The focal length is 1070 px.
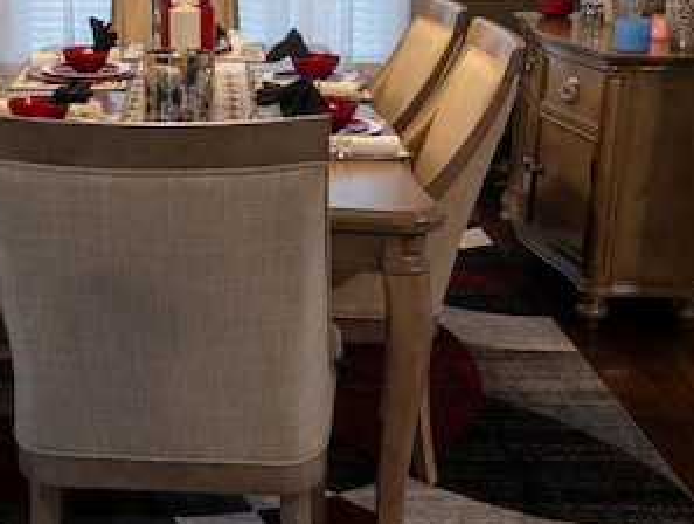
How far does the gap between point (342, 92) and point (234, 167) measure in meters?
1.45

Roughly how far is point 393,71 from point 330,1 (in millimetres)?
1467

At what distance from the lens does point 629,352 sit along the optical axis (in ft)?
10.9

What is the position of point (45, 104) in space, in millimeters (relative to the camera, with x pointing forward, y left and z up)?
(2389, 690, 362)

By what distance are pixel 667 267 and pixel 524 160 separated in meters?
0.78

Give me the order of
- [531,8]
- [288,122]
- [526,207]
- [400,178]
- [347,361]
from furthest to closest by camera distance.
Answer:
1. [531,8]
2. [526,207]
3. [347,361]
4. [400,178]
5. [288,122]

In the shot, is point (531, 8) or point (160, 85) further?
point (531, 8)

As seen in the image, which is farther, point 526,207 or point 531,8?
point 531,8

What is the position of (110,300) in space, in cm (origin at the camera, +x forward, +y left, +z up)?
(151, 34, -6)

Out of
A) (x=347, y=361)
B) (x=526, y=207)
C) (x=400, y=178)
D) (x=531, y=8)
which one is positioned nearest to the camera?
(x=400, y=178)

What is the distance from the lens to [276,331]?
1.56 m

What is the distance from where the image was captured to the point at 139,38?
3.87 metres

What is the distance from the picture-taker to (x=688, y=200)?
10.9 ft

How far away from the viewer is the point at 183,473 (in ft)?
5.54

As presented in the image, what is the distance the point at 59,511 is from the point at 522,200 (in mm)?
2590

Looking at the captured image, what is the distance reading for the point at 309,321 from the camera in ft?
5.21

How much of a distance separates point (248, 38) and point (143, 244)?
3239 millimetres

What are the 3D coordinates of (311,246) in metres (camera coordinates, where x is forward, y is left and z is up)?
(1.51, 0.05, 0.02)

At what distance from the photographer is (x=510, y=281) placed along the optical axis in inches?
150

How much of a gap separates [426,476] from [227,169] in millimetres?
1287

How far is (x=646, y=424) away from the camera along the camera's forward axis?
9.38ft

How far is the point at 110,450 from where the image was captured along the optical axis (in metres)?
1.66
